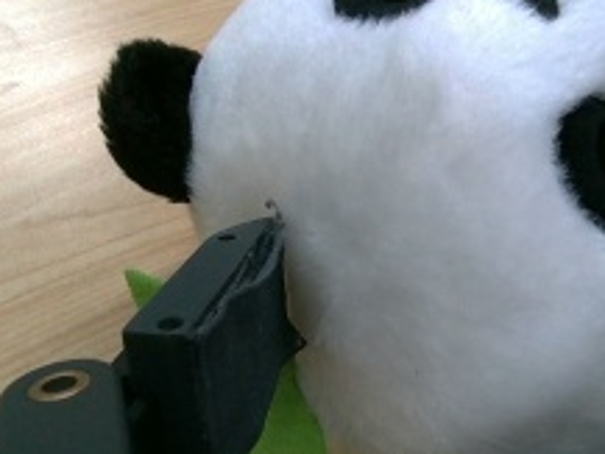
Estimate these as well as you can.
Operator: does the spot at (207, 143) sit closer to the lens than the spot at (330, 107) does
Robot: No
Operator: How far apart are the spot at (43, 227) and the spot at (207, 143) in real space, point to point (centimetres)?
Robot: 8.1
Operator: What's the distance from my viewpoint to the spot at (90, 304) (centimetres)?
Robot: 16.8
